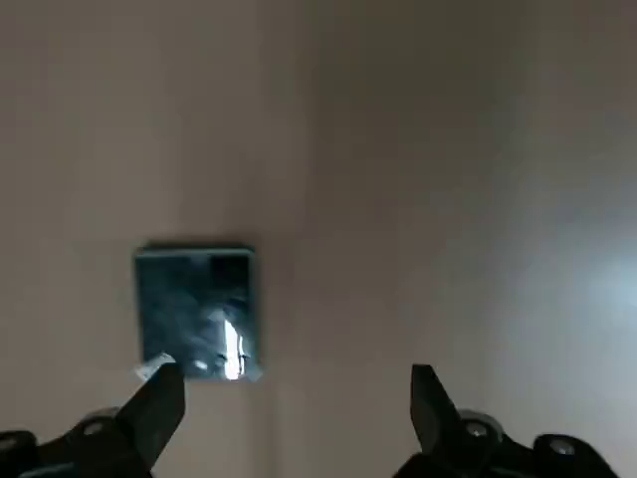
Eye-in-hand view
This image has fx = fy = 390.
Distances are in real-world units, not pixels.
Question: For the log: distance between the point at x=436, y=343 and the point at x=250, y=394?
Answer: roughly 12.5 centimetres

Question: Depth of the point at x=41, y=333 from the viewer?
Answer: roughly 23.4 centimetres

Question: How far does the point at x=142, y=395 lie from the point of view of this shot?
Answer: roughly 11.3 centimetres

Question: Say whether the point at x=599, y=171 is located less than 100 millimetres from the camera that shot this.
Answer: no

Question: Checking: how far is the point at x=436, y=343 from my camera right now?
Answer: roughly 25.1 centimetres

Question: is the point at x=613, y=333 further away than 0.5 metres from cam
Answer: no

